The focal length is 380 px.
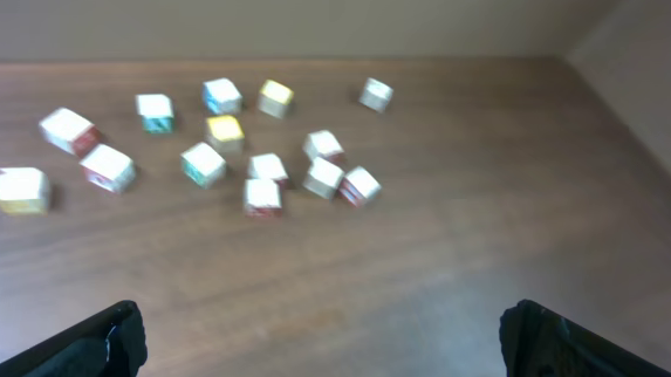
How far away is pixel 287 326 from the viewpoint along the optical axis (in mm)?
370

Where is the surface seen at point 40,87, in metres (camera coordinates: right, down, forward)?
(-0.336, -0.115, 0.422)

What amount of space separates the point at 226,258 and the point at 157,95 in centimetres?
23.1

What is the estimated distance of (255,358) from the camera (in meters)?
0.34

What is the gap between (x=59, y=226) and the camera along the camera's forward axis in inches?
13.81

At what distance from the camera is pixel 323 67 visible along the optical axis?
0.59 m

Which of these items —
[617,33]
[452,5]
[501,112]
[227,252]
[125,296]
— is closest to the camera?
[125,296]

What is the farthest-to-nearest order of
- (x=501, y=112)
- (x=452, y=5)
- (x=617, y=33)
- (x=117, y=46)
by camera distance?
(x=617, y=33) → (x=501, y=112) → (x=452, y=5) → (x=117, y=46)

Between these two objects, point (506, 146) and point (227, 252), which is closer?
point (227, 252)

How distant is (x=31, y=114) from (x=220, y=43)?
0.24 metres

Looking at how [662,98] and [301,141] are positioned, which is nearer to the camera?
[301,141]

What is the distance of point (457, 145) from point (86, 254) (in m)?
0.51

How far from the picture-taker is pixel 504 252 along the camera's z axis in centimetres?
50.8

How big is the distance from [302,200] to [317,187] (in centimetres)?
2.4

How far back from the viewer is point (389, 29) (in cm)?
61.3

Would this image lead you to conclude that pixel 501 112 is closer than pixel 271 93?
No

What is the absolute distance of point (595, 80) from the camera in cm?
84.7

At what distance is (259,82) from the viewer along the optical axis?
1.750ft

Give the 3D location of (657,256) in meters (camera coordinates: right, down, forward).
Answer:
(0.510, 0.109, 0.605)

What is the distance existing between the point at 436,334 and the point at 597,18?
784 mm

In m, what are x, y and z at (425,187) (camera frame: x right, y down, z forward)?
(0.123, -0.001, 0.525)

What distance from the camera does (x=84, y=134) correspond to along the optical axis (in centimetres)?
38.2

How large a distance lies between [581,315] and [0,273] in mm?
635
